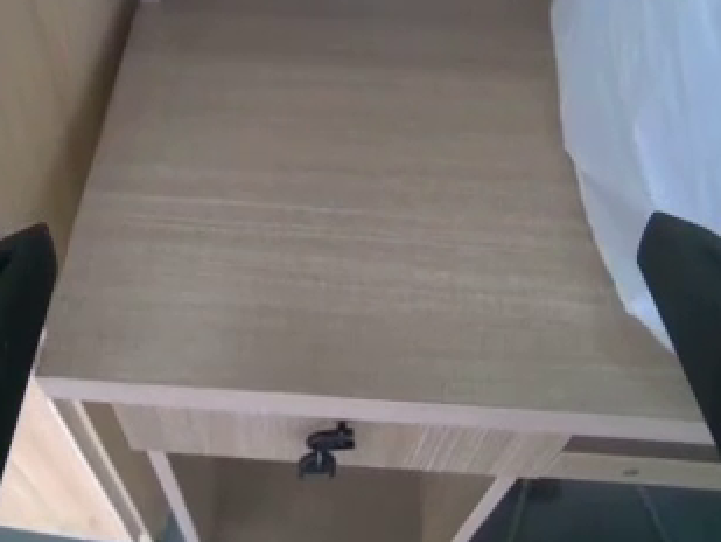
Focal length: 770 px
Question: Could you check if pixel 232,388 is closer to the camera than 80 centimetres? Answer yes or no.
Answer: Yes

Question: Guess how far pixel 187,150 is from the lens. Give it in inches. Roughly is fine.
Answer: Around 19 inches

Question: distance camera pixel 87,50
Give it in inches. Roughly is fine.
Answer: Around 20 inches

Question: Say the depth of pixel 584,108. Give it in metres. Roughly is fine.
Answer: Around 0.48 metres

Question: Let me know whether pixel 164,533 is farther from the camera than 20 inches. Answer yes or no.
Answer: Yes

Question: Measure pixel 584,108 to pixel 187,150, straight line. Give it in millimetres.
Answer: Around 245 millimetres

